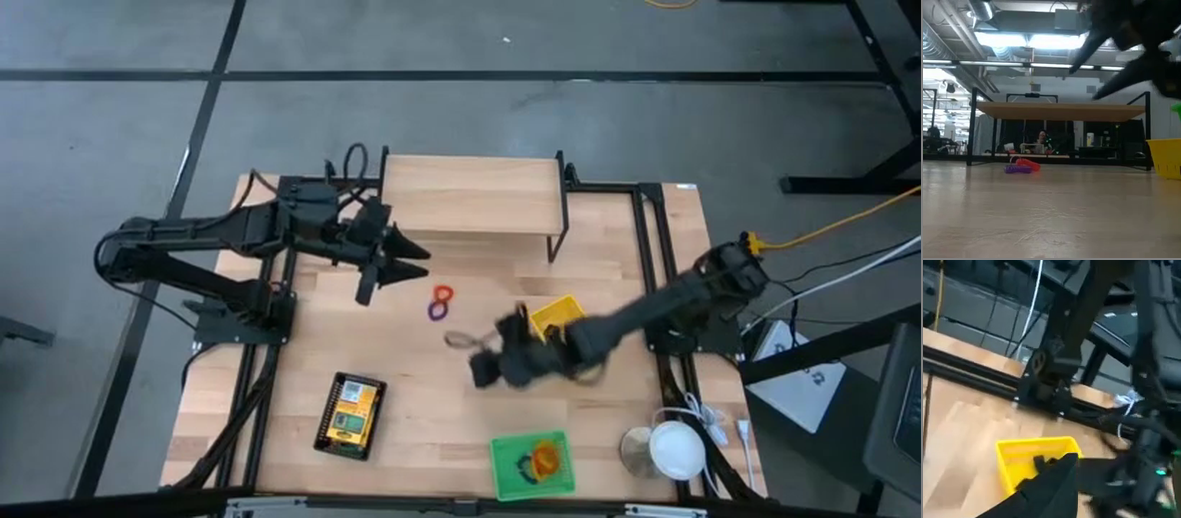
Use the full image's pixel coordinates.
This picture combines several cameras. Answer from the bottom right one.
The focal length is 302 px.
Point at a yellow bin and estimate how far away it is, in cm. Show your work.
Position in the image: (1017, 457)
Edges: (997, 471), (1063, 436)
Size in the image = √((1063 - 997)² + (471 - 436)²) = 75 px
Physical size ≈ 13.4 cm
Distance = focal length × physical size / size in the image = 302 × 13.4 / 75 = 54.0 cm
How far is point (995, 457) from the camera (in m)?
0.544
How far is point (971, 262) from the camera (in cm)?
262.5
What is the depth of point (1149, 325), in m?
0.356
